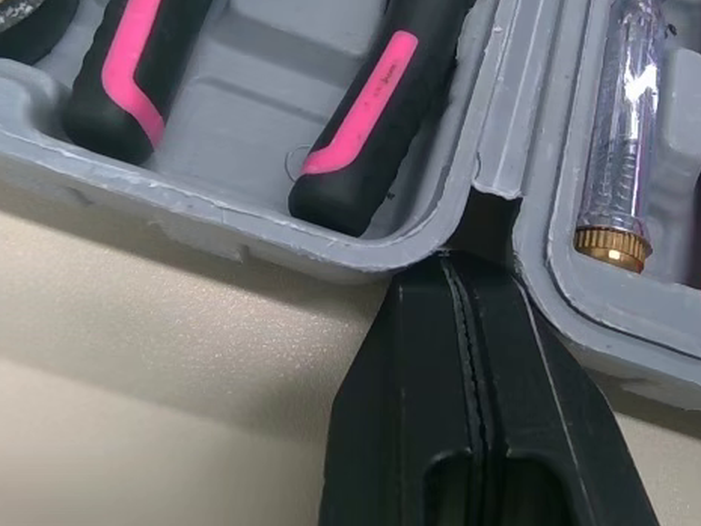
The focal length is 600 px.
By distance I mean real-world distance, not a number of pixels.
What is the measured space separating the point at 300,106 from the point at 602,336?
0.059m

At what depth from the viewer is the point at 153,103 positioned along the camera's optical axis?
87 millimetres

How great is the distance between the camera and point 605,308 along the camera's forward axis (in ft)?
0.249

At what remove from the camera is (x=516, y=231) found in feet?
0.255

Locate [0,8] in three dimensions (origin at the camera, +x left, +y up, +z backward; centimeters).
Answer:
(4.9, 3.6, -8.5)

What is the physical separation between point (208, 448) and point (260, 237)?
3.3 cm

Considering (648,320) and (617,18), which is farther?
(617,18)

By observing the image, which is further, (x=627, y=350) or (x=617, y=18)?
(x=617, y=18)

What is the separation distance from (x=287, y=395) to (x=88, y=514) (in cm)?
3.0

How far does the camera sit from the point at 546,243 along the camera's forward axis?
0.255 feet

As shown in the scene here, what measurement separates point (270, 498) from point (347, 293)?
31 millimetres

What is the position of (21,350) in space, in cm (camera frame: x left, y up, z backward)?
(4.7, -1.2, -8.9)

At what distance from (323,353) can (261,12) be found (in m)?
0.059

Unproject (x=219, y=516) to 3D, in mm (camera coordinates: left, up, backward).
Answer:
(18, -35, -86)

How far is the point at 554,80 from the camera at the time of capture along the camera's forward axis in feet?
0.278

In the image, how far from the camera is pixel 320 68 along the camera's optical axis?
101 millimetres

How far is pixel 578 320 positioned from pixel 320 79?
0.058m

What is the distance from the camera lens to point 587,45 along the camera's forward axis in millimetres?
88

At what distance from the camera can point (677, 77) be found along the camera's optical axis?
0.318 ft

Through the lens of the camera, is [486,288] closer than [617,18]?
Yes

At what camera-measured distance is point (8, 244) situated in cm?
9.1
